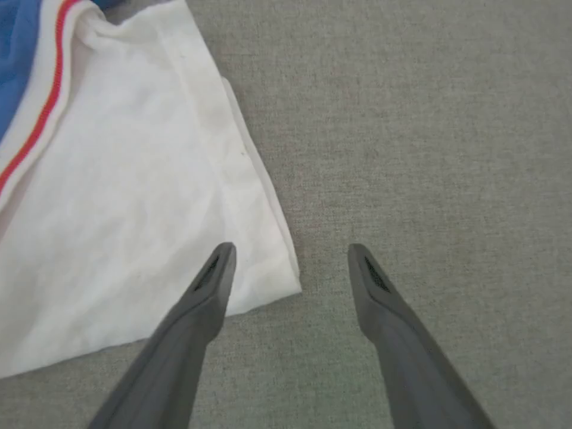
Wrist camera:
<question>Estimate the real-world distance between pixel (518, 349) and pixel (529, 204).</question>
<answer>about 7.0 cm</answer>
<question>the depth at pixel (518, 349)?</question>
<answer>about 12.8 cm</answer>
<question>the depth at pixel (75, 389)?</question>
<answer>about 11.4 cm</answer>
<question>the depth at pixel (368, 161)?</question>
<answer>about 14.2 cm</answer>
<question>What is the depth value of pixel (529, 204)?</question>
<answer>about 14.3 cm</answer>
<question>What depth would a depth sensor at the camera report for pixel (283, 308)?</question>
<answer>about 12.6 cm</answer>
